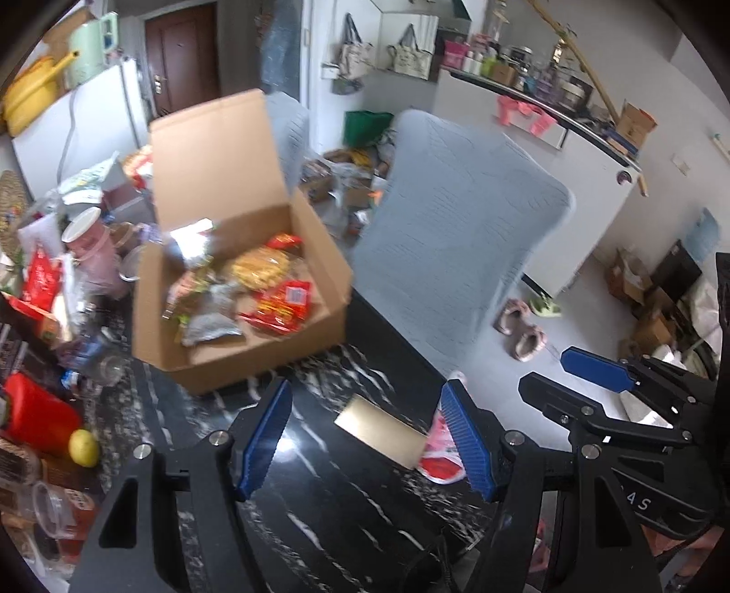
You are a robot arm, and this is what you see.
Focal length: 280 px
**Question:** hey which is further back, the surface at (305, 354) or the surface at (584, 285)
**Answer:** The surface at (584, 285).

**Question:** Estimate the true distance between the surface at (547, 405) and the surface at (305, 354). Round it. Don't use digits.
**Answer:** Thirty centimetres.

**Question:** How much distance separates the camera from the surface at (547, 405)? Round it. Don't use digits.
**Answer:** Eleven centimetres.

**Question:** From the surface at (220, 266), how far is the surface at (584, 285)? Round it. Don't use digits.
**Answer:** Two hundred seventeen centimetres.

**Question:** Depth reading at the surface at (373, 279)? Round it. Don't use digits.
**Answer:** Seventy-three centimetres.

**Question:** What depth does the camera see the surface at (220, 266) at? Round it. Don't use digits.
**Answer:** Forty-four centimetres.

**Question:** Can you tell how far the surface at (189, 483) is from the camera? Round it. Don't use digits.
**Answer:** Six centimetres.

**Question:** Guess how far the surface at (516, 147) is from the lens. Round it. Don't use digits.
**Answer:** Forty-seven centimetres.

